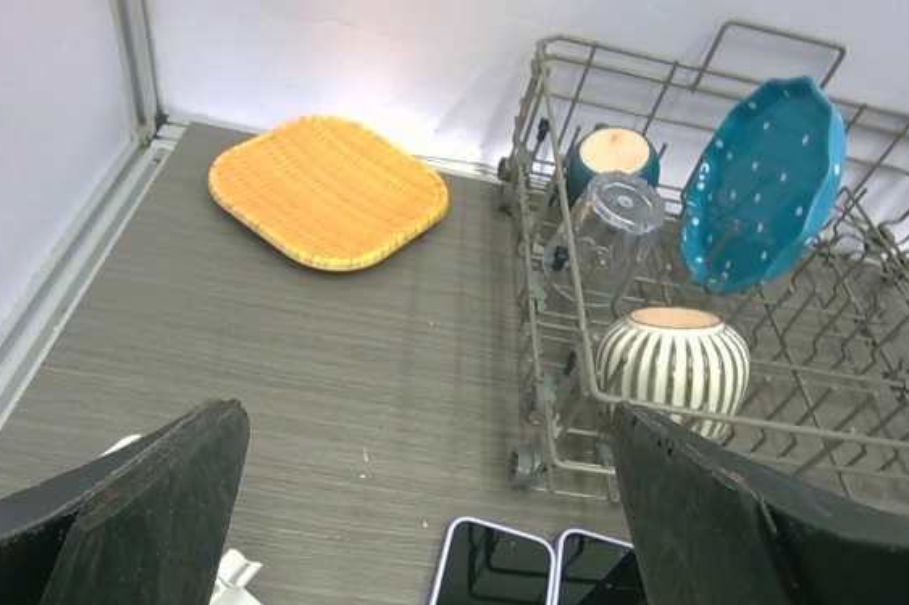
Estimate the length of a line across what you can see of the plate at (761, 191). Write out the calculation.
Actual size ≈ 18.5 cm
Edges: (711, 289), (817, 86)
Size in the image = sqrt((817 - 711)^2 + (289 - 86)^2) = 229 px
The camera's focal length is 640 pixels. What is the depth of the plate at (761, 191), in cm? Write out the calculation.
Distance from the camera = focal length * actual size / size in the image = 640 * 18.5 / 229 = 51.7 cm
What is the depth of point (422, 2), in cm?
61.6
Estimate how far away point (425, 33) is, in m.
0.638
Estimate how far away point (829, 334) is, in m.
0.641
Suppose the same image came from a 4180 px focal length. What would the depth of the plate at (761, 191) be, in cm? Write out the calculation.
Distance from the camera = focal length * actual size / size in the image = 4180 * 18.5 / 229 = 337.7 cm
